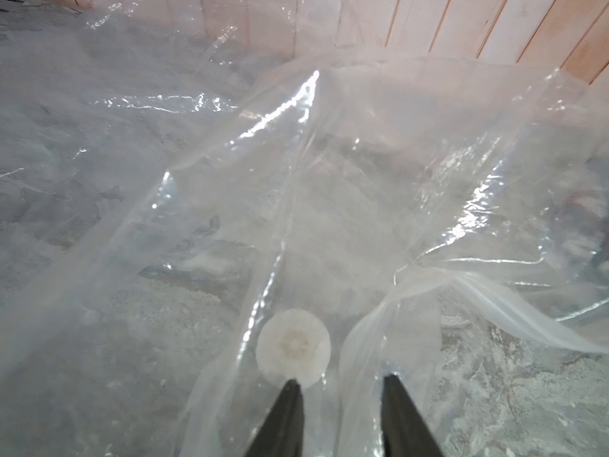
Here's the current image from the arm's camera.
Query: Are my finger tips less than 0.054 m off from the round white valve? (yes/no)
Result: no
